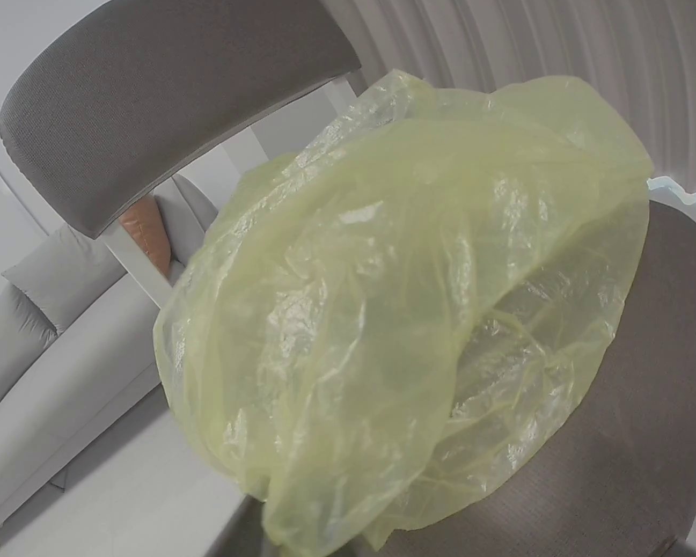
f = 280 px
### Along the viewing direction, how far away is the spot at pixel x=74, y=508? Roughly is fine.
Around 48 cm.

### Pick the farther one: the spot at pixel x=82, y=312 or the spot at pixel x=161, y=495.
The spot at pixel x=82, y=312 is the farther one.

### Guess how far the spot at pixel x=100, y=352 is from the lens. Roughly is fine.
Its depth is about 60 cm.

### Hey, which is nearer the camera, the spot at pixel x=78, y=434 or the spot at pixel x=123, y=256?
It looks like the spot at pixel x=123, y=256 is nearer.

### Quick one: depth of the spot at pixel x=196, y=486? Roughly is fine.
Its depth is about 53 cm.

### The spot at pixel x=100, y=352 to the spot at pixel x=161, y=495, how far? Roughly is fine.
They're about 48 cm apart.

